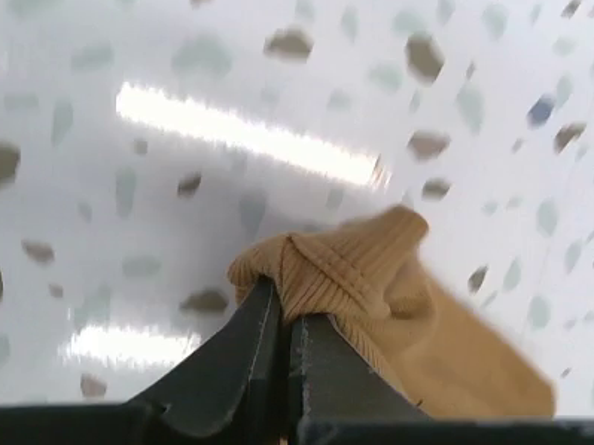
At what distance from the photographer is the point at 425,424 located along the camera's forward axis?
34mm

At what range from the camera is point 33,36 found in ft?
0.64

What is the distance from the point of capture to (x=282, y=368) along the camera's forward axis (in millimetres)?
99

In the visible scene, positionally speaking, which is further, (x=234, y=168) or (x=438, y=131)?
(x=438, y=131)

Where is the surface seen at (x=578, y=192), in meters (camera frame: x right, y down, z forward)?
(0.145, -0.015, 0.292)

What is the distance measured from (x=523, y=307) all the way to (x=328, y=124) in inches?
5.64

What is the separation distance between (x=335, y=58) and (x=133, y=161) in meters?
0.09

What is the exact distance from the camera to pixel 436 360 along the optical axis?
26.7cm

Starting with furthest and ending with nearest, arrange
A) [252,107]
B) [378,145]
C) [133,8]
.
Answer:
[378,145], [252,107], [133,8]

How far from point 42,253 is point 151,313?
45mm

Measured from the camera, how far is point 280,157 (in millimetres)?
234

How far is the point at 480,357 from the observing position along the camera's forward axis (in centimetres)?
27.9

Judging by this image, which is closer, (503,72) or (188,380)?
(188,380)

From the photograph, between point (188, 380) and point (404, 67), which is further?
point (404, 67)

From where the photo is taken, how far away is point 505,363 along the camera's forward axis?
28.7 cm

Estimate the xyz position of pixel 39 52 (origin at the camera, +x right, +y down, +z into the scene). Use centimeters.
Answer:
(-8.8, -5.8, 19.8)

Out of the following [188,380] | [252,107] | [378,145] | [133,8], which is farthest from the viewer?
[378,145]

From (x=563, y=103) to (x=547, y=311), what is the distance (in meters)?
0.11

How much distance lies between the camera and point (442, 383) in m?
0.27

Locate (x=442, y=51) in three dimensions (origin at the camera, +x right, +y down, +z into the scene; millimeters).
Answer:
(64, -76, 250)

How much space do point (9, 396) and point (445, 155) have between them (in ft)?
0.66

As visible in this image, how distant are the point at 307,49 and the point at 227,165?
0.06 meters

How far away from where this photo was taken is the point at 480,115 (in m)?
0.26
